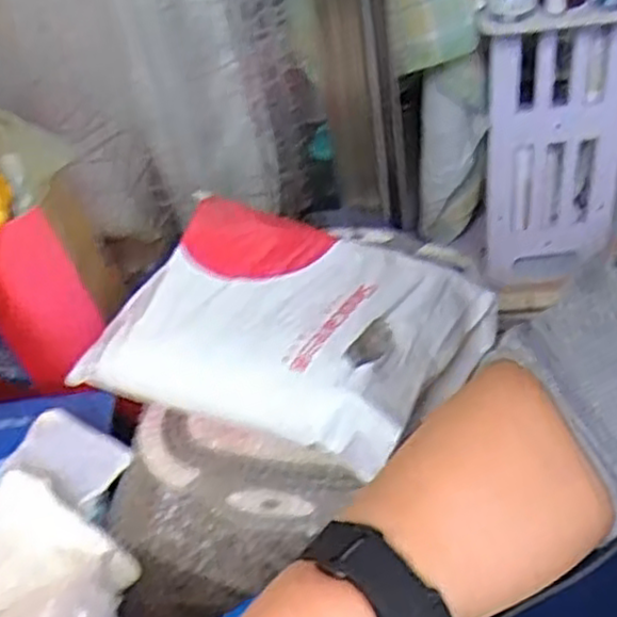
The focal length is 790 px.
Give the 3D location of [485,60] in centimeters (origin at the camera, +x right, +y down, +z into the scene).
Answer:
(21.8, -30.5, 98.5)

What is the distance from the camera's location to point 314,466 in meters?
0.673

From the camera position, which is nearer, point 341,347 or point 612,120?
point 341,347

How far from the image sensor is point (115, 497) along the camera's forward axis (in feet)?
2.331

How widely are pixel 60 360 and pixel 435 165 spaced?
565mm

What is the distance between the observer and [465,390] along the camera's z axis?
0.360m

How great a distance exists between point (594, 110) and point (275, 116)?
1.342ft

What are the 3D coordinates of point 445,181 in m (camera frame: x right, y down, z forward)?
(0.197, -0.181, 1.134)

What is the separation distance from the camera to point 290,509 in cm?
65.4

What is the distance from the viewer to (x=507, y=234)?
1128 mm

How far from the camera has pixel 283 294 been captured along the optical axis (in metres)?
0.704

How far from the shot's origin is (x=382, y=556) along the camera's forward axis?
0.295 meters

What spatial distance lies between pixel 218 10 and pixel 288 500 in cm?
49.9

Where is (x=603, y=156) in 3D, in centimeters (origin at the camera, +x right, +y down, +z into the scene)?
(39.8, -20.5, 105.8)

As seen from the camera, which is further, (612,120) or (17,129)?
(612,120)

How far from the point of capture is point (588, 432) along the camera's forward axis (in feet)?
1.104

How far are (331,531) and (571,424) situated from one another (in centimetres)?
11.8

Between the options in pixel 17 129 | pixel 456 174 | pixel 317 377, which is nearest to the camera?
pixel 317 377

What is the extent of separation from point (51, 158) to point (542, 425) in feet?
2.133

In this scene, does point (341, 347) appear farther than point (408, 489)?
Yes

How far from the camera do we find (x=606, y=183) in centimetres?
107.7

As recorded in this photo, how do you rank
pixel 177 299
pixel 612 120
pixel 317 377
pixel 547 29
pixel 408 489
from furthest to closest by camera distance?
1. pixel 612 120
2. pixel 547 29
3. pixel 177 299
4. pixel 317 377
5. pixel 408 489

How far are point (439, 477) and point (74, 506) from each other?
47.5cm
